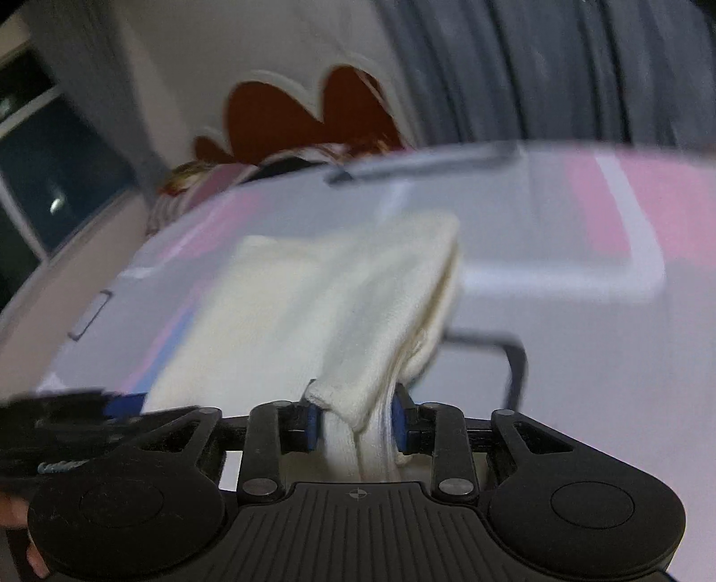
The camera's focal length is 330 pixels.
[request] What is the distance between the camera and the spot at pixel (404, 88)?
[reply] 41.1 in.
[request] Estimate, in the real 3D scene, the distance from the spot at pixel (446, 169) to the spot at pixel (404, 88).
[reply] 39.1 in.
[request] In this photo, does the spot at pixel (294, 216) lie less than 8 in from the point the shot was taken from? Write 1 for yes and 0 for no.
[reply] 0
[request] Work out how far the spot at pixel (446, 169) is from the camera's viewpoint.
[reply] 12.7 in.
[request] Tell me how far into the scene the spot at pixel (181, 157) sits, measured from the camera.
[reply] 66.9 in.
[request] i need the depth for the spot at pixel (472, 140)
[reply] 40.1 in.
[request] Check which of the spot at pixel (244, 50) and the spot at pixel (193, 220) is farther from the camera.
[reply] The spot at pixel (244, 50).
